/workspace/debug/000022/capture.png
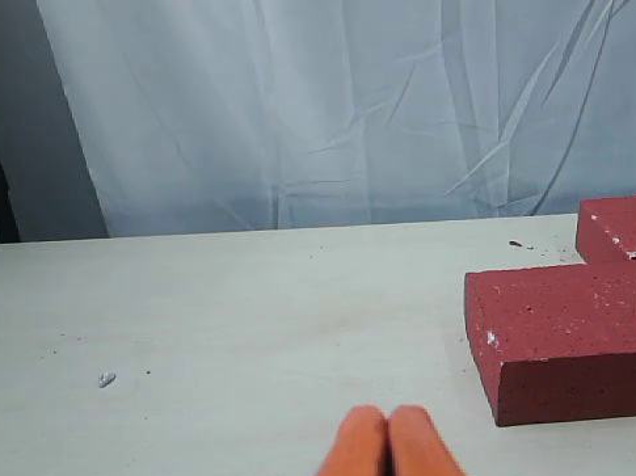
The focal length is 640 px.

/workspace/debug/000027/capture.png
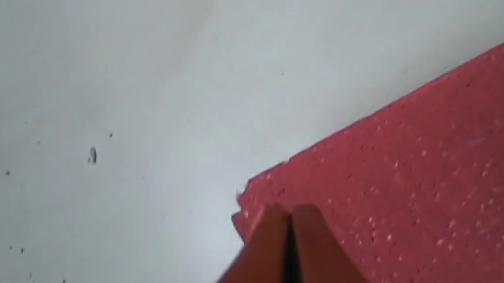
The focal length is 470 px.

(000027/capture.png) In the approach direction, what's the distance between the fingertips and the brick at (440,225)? 10.0 cm
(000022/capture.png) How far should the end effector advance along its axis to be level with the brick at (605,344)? 25.7 cm
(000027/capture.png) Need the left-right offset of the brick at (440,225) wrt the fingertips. 7.5 cm right
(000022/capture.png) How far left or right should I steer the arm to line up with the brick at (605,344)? 13.6 cm right
